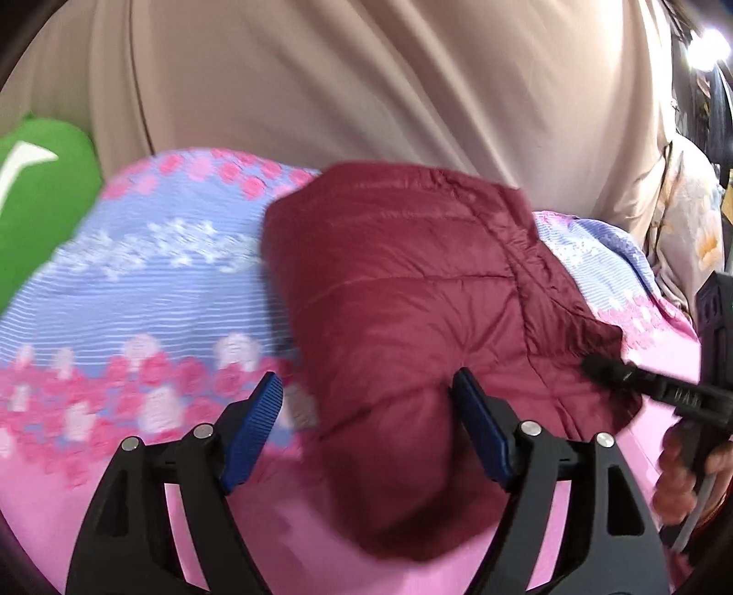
Estimate the real-world distance between the spot at pixel (x=458, y=236) and the spot at pixel (x=320, y=186).
roughly 5.0 in
Where in the image do you see the beige curtain, and how far from the camera (in inches)?
(x=367, y=92), 12.2 in
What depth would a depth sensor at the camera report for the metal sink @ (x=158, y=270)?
no metal sink visible
i need the depth for the spot at pixel (x=486, y=487)
roughly 3.6 in
Locate the floral bedspread and estimate the distance from the camera (inches).
(x=138, y=298), 8.1 in
Find the maroon puffer jacket. Give the pixel, then the depth in inches.
(x=412, y=293), 5.8 in
